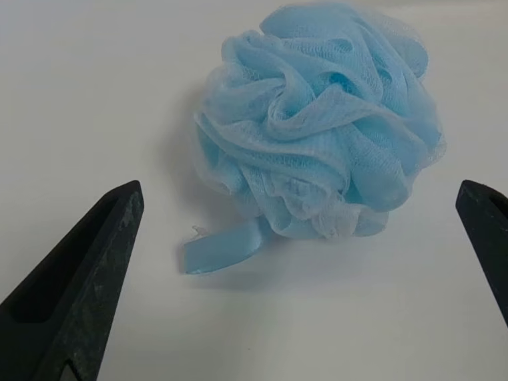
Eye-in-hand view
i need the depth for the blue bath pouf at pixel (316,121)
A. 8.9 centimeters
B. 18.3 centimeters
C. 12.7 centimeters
B
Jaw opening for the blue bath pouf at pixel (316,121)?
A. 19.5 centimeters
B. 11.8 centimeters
B
